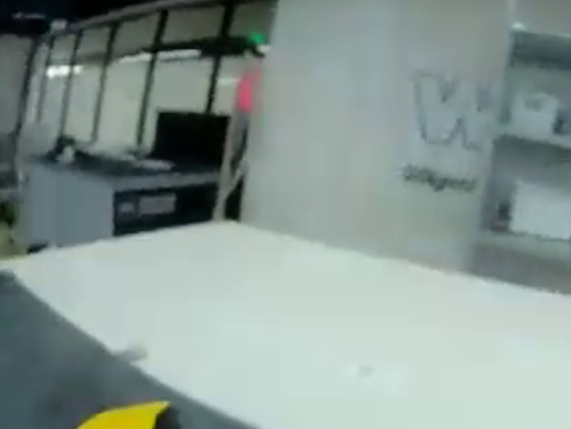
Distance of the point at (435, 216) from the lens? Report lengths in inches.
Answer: 101.4 in.
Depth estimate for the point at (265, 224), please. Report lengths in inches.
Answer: 124.3 in.
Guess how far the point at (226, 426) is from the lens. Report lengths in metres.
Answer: 0.350 m.
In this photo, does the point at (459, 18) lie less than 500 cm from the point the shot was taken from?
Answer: Yes.
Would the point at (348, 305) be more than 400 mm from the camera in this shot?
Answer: Yes.
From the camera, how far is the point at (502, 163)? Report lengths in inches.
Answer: 92.0 in.
